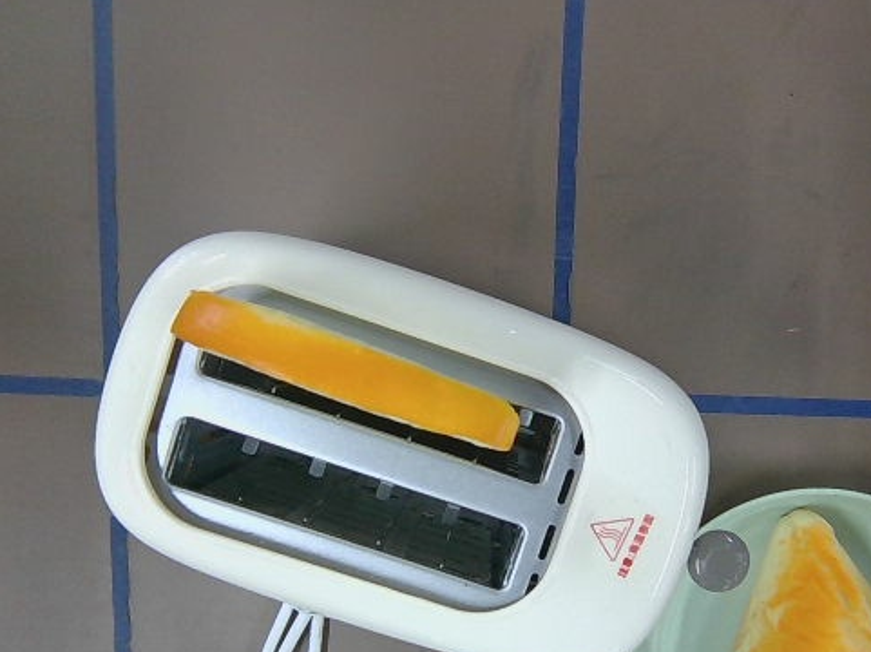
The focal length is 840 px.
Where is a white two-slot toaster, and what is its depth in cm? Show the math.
Position in the image: (536, 556)
Edge pixels: (112, 358), (688, 550)
Span in the image = sqrt((688 - 112)**2 + (550 - 358)**2) = 607 px
Physical span ~ 21.9 cm
Distance from the camera = focal length * physical span / span in the image = 840 * 21.9 / 607 = 30.3 cm
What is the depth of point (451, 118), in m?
0.442
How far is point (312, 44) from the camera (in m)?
0.436
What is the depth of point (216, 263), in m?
0.295
